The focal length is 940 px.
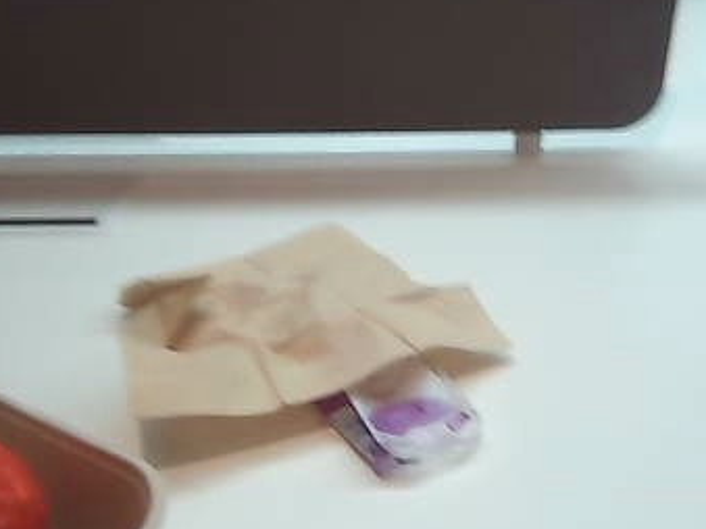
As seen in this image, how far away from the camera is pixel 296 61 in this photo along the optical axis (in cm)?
73.0

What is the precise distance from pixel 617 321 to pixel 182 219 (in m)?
0.309

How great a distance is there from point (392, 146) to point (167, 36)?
0.198 meters

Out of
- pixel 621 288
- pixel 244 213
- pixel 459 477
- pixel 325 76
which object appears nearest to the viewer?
pixel 459 477

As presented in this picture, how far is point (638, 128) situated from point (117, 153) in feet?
1.457

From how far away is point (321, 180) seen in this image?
2.409ft

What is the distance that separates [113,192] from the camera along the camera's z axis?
71.6cm

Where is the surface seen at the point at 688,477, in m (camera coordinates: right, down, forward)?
(0.145, 0.092, 0.401)

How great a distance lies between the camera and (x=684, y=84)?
948 mm

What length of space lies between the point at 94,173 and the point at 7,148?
0.100 metres

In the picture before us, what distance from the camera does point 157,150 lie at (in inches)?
31.34

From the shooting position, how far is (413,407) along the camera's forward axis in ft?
1.433

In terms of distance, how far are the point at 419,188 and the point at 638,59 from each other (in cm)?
19.4

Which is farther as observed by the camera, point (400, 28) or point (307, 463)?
point (400, 28)

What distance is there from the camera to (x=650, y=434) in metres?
0.430

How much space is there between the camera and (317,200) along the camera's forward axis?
0.695 metres

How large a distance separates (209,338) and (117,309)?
3.80 inches

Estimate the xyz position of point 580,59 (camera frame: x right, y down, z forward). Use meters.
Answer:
(0.172, -0.155, 0.727)

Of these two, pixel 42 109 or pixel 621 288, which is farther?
pixel 42 109

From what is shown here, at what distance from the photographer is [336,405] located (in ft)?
1.453

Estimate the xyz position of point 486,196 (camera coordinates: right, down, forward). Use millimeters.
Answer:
(98, -50, 697)

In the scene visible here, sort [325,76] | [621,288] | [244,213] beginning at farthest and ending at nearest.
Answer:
[325,76]
[244,213]
[621,288]

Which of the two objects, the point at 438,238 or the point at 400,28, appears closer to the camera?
the point at 438,238
